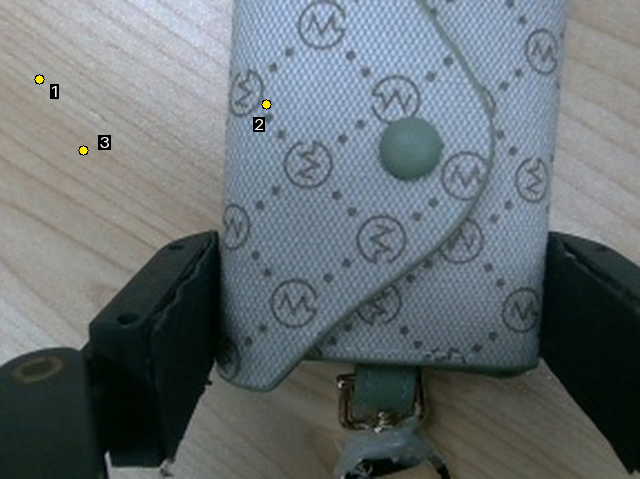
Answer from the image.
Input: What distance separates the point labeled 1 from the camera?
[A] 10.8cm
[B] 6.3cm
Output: A
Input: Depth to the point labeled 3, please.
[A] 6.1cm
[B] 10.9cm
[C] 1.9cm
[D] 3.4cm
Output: B
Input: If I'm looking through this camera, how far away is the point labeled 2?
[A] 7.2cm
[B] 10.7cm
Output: A
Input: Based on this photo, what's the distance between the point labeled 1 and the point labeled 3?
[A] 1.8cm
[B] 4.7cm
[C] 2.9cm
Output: A
